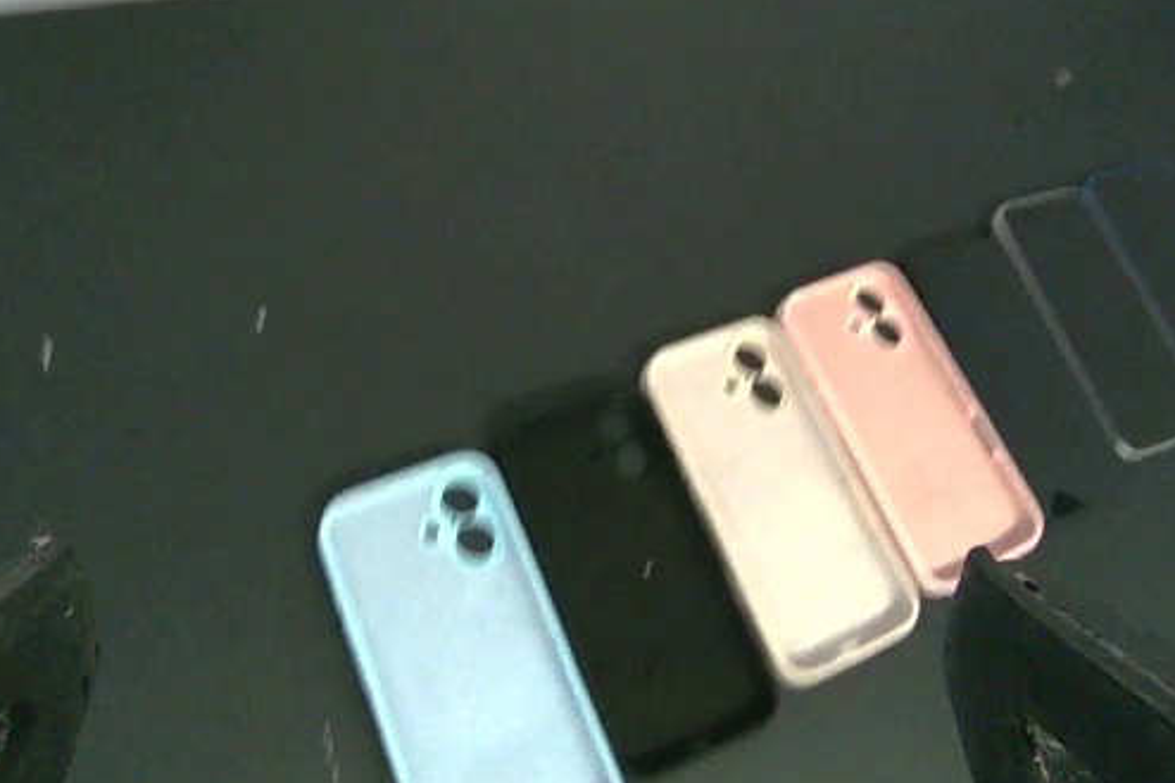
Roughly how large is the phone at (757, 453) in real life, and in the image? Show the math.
True size ≈ 15.4 cm
Edge pixels: (698, 335), (861, 661)
Size in pixels = √((861 - 698)² + (661 - 335)²) = 364 px
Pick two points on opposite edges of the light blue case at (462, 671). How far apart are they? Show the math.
True size ≈ 7.7 cm
Edge pixels: (371, 705), (563, 635)
Size in pixels = √((563 - 371)² + (705 - 635)²) = 204 px
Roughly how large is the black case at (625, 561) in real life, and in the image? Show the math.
True size ≈ 15.4 cm
Edge pixels: (551, 393), (707, 745)
Size in pixels = √((707 - 551)² + (745 - 393)²) = 385 px
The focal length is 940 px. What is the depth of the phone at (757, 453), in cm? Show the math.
Distance = focal length · true size / size in pixels = 940 · 15.4 / 364 = 39.8 cm
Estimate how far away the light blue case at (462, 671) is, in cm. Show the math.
Distance = focal length · true size / size in pixels = 940 · 7.7 / 204 = 35.5 cm
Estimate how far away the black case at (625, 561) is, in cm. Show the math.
Distance = focal length · true size / size in pixels = 940 · 15.4 / 385 = 37.6 cm
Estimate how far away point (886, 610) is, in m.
0.404
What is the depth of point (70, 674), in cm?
9.1
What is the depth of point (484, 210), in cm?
45.0
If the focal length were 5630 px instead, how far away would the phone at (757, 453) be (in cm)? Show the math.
Distance = focal length · true size / size in pixels = 5630 · 15.4 / 364 = 238.2 cm
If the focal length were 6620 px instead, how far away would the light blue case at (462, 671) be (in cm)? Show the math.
Distance = focal length · true size / size in pixels = 6620 · 7.7 / 204 = 249.9 cm
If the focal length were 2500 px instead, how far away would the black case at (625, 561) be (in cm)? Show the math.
Distance = focal length · true size / size in pixels = 2500 · 15.4 / 385 = 100.0 cm
